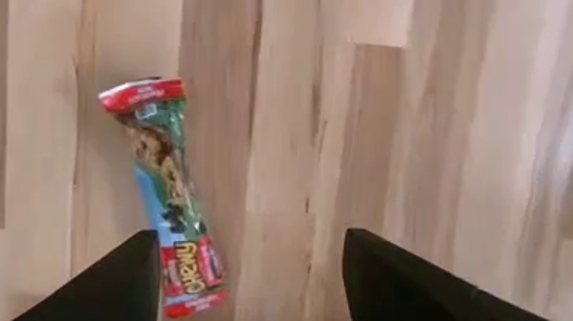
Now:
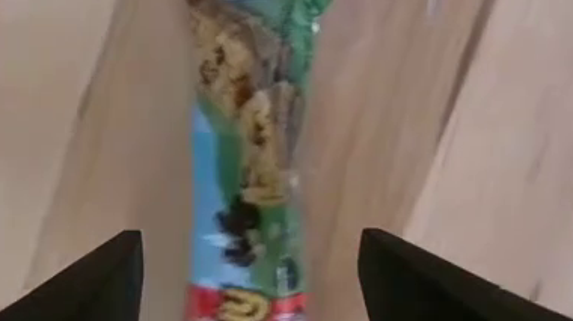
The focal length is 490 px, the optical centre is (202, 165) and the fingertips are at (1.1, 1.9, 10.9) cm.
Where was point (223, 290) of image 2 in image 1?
[174, 245]
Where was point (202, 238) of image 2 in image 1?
[159, 226]
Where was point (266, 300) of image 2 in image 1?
[194, 243]
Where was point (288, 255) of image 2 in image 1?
[199, 221]
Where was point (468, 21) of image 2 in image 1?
[247, 94]
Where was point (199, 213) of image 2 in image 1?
[153, 215]
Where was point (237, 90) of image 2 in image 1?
[156, 158]
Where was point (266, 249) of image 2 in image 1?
[188, 222]
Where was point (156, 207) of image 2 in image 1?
[128, 220]
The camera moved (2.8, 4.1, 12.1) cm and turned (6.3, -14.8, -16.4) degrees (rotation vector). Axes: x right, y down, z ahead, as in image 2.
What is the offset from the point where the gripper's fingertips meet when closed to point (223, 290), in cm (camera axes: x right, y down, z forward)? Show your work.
In image 1: (174, 245)
Lens distortion: small
With the camera's turn undone = (174, 245) rotated by (-6.3, 14.8, 16.4) degrees = (271, 309)
Disparity in x = 271 - 223 = 48 px
Pixels from centre = 271 - 202 = 69 px
Depth = (focal length * move right - pixels from centre * move ahead) / disparity = (490 * 2.8 - 69 * 12.1) / 48 = (1372 - 834.9) / 48 = 537.1 / 48 = 11.2 cm
Right of the camera = (x - centre x) * depth / focal length = (223 - 202) * 11.2 / 490 = 0.5 cm
Down from the camera = (y - centre y) * depth / focal length = (290 - 165) * 11.2 / 490 = 2.9 cm
Offset = (right, down, depth) - fingertips = (0.5, 2.9, 11.2) - (1.1, 1.9, 10.9) = (-0.6, 1.0, 0.3) cm
Would closing now pinch that exact spot? yes
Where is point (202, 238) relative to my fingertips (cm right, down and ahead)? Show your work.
In image 1: (159, 226)
Lens distortion: small
With the camera's turn undone = (159, 226) rotated by (-6.3, 14.8, 16.4) degrees = (261, 285)
Disparity in x = 261 - 202 = 59 px
Pixels from centre = 261 - 202 = 59 px
Depth = (focal length * move right - pixels from centre * move ahead) / disparity = (490 * 2.8 - 59 * 12.1) / 59 = (1372 - 713.9) / 59 = 658.1 / 59 = 11.2 cm
Right of the camera = (x - centre x) * depth / focal length = (202 - 202) * 11.2 / 490 = 0.0 cm
Down from the camera = (y - centre y) * depth / focal length = (238 - 165) * 11.2 / 490 = 1.7 cm
Offset = (right, down, depth) - fingertips = (0.0, 1.7, 11.2) - (1.1, 1.9, 10.9) = (-1.1, -0.2, 0.3) cm
Would closing now pinch that exact spot? yes
